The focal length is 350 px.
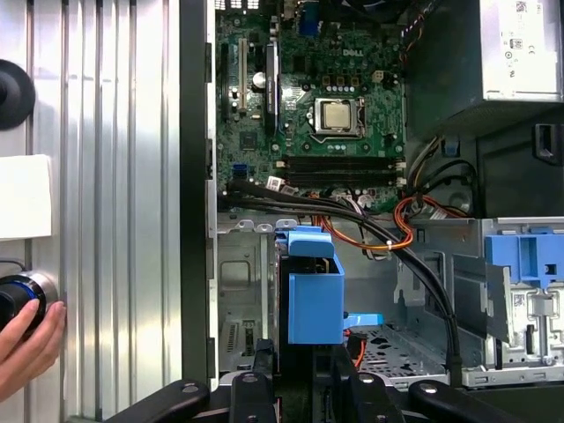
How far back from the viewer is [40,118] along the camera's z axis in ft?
1.358

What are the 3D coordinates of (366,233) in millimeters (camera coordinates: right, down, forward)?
(91, 19, 381)

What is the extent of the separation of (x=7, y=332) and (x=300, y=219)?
31.9 cm

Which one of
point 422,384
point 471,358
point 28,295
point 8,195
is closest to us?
point 422,384

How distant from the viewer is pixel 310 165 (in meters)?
0.424

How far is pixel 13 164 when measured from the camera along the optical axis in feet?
1.333

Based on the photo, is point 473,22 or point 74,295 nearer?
point 473,22

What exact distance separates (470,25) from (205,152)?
0.271 metres

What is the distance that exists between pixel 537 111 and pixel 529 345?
8.65 inches

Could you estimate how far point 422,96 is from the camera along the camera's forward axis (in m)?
0.411

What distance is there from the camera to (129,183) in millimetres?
422

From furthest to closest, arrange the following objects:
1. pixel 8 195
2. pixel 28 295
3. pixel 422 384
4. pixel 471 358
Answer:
pixel 8 195 > pixel 28 295 > pixel 471 358 > pixel 422 384

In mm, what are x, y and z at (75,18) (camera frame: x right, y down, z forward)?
(-254, -243, 422)

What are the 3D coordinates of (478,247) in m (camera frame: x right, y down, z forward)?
(0.171, 0.027, 0.301)

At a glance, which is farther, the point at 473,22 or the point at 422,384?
the point at 473,22

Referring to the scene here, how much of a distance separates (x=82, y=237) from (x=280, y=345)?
0.374m

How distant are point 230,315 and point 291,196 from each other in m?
0.174

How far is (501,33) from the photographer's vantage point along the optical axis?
307 mm

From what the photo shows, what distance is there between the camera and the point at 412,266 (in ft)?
1.142

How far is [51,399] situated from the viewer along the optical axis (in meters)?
0.407

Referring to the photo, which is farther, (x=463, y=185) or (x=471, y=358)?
(x=463, y=185)

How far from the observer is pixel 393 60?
0.443 meters

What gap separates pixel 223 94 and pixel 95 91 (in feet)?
0.519
